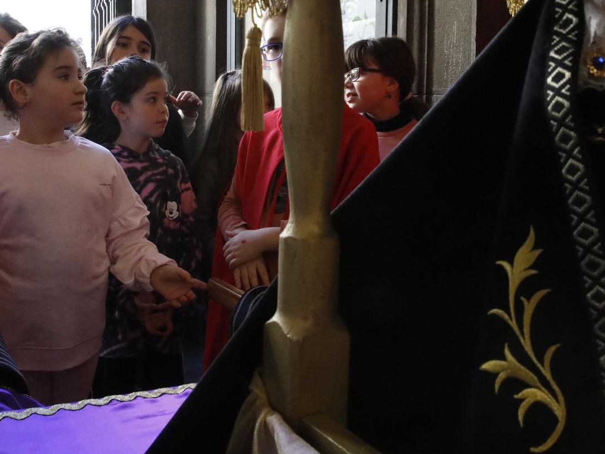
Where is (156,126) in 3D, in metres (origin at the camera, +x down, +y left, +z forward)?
(-0.30, 0.44, 2.33)

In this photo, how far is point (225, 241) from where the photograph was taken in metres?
2.28

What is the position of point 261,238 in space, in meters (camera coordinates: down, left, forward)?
(0.03, 0.10, 1.91)

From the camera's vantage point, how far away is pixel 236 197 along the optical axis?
232 cm

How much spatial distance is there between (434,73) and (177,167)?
986 millimetres

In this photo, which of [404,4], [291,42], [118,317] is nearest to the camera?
[291,42]

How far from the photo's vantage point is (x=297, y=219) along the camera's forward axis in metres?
0.93

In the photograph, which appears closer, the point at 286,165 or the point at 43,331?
the point at 286,165

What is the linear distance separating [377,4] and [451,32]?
34 centimetres

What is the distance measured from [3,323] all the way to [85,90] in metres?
0.62

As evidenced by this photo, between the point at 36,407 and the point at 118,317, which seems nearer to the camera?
the point at 36,407

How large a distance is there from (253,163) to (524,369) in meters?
1.54

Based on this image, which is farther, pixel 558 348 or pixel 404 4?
pixel 404 4

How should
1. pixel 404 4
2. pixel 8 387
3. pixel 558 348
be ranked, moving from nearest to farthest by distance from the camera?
pixel 558 348, pixel 8 387, pixel 404 4

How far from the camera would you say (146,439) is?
1.25 meters

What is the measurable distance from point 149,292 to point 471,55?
1334mm

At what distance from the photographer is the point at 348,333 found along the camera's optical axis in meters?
0.94

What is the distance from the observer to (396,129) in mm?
2401

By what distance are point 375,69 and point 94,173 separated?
0.88 metres

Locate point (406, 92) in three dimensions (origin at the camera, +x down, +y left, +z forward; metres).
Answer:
(-0.42, -0.32, 2.45)

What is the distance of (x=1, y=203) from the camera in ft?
6.19

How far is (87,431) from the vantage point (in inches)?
49.7

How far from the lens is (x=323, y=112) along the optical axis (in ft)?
2.98
